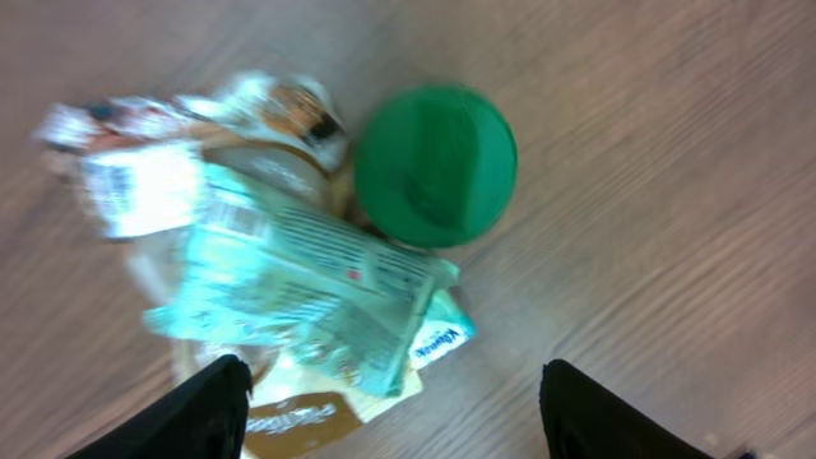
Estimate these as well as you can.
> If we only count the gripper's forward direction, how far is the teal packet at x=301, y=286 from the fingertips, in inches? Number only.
3.5
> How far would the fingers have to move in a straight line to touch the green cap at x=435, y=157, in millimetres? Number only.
94
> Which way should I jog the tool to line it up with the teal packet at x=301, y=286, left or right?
left
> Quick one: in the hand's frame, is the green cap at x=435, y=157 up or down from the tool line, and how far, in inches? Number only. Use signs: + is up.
1.1
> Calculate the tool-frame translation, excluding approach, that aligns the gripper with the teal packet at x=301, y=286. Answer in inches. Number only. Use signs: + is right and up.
[-1.9, -1.2]
